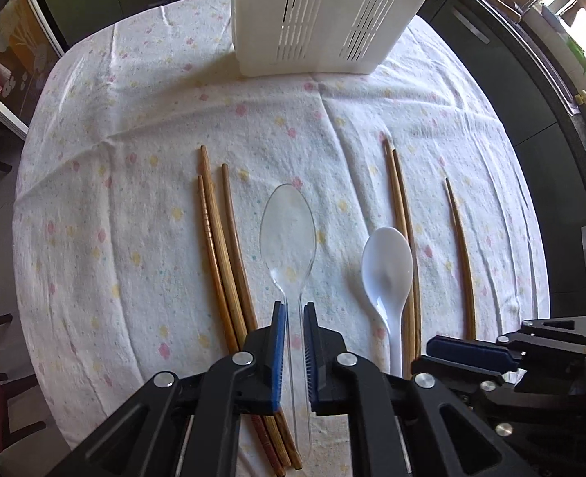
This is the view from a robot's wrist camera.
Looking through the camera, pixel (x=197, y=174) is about 159 millimeters away.
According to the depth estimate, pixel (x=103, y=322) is 131 millimeters from the camera.
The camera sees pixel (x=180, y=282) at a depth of 146 millimeters.
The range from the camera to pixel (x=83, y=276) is 134 millimeters.
